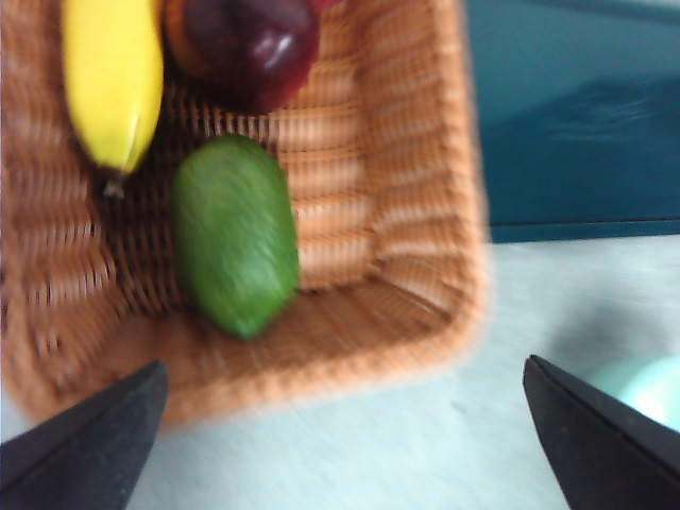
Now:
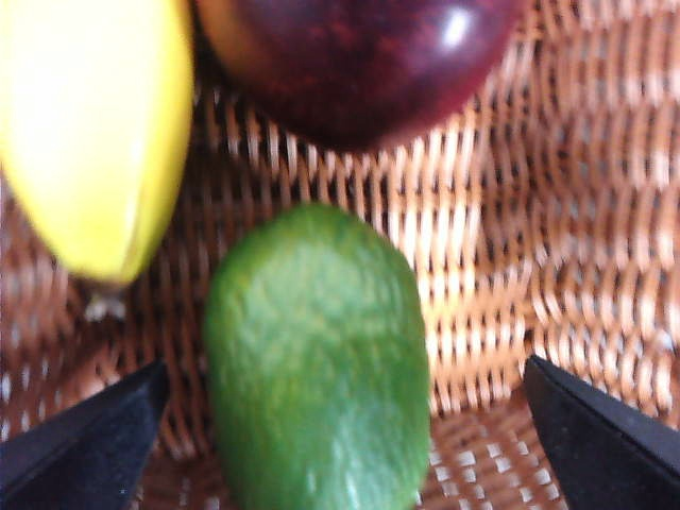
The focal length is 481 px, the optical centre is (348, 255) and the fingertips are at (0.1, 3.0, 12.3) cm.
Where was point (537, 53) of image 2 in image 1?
[357, 74]
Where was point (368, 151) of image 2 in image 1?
[261, 123]
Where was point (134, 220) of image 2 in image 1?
[133, 136]
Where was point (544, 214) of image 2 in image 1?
[368, 165]
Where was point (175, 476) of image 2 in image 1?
[151, 325]
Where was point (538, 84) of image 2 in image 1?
[359, 92]
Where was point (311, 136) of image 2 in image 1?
[225, 104]
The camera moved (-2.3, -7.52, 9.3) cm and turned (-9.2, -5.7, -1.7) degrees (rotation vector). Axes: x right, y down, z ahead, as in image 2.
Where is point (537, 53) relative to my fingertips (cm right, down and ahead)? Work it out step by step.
In image 1: (357, 74)
Lens distortion: small
Without the rotation = (357, 74) rotated by (9.2, 5.7, 1.7) degrees = (415, -21)
Shift in x = 415 - 537 = -122 px
Pixels from centre = 415 - 348 = 67 px
Depth = (focal length · move right - pixels from centre · move ahead) / shift = (481 · (-2.3) - 67 · 9.3) / (-122) = (-1106.3 - 623.1) / (-122) = -1729.4 / (-122) = 14.2 cm
Right of the camera = (x - centre x) · depth / focal length = (537 - 348) · 14.2 / 481 = 5.6 cm
Down from the camera = (y - centre y) · depth / focal length = (53 - 255) · 14.2 / 481 = -6.0 cm
Offset = (right, down, depth) - fingertips = (5.6, -6.0, 14.2) - (0.1, 3.0, 12.3) = (5.5, -9.0, 1.9) cm
Between the fingers? no
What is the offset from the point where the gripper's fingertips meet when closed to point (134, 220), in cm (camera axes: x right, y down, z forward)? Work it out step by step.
In image 1: (133, 136)
Lens distortion: small
Without the rotation = (133, 136) rotated by (9.2, 5.7, 1.7) degrees = (183, 51)
Shift in y = 51 - 220 = -169 px
Pixels from centre = 51 - 255 = -204 px
Depth = (focal length · move down - pixels from centre · move ahead) / shift = (481 · (-7.52) - (-204) · 9.3) / (-169) = (-3617.12 - (-1897.2)) / (-169) = -1719.92 / (-169) = 10.2 cm
Right of the camera = (x - centre x) · depth / focal length = (134 - 348) · 10.2 / 481 = -4.5 cm
Down from the camera = (y - centre y) · depth / focal length = (220 - 255) · 10.2 / 481 = -0.7 cm
Offset = (right, down, depth) - fingertips = (-4.5, -0.7, 10.2) - (0.1, 3.0, 12.3) = (-4.6, -3.7, -2.1) cm
Between the fingers? no
